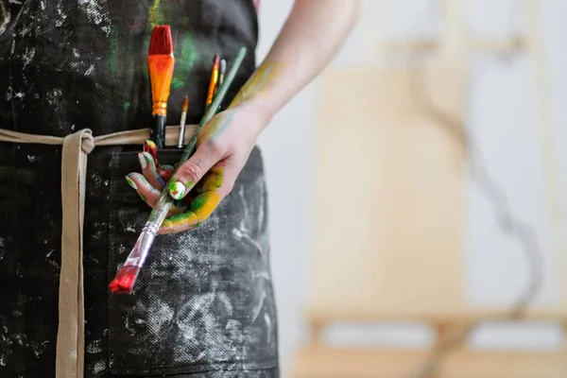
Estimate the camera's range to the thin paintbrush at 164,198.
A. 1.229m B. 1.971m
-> A.
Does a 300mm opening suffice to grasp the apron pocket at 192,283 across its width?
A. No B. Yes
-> B.
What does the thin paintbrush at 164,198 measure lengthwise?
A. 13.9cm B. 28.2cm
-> B.
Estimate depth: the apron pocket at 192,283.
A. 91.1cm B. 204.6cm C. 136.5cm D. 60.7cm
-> C.
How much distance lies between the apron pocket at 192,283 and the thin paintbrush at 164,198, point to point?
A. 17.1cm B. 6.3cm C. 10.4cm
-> A.
